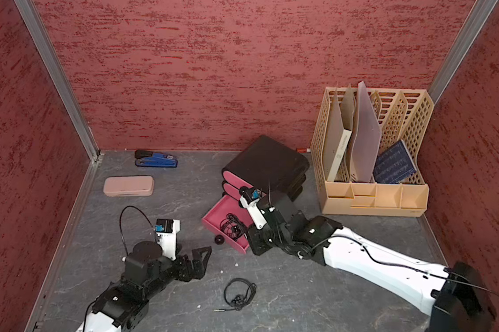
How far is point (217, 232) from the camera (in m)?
0.972
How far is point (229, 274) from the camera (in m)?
0.925
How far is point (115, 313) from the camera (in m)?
0.571
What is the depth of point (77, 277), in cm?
91.5
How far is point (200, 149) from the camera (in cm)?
127.3
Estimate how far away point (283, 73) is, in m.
1.011
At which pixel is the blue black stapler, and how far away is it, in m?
(144, 158), 1.187 m
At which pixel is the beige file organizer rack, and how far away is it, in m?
(366, 146), 1.033 m
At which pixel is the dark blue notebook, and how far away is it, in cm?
(395, 163), 103.4 cm
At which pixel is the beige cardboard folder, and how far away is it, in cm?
(337, 142), 91.2 cm
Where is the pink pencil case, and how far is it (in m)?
(114, 186), 1.108 m
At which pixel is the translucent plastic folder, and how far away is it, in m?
(368, 133), 1.013 m
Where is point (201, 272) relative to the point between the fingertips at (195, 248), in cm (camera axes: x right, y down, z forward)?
2.4, 3.6, -9.2
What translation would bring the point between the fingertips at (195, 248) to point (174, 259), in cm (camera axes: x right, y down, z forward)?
-3.6, 0.7, -9.7
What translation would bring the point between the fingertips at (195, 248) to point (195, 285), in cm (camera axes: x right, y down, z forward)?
-0.9, 12.4, 8.7
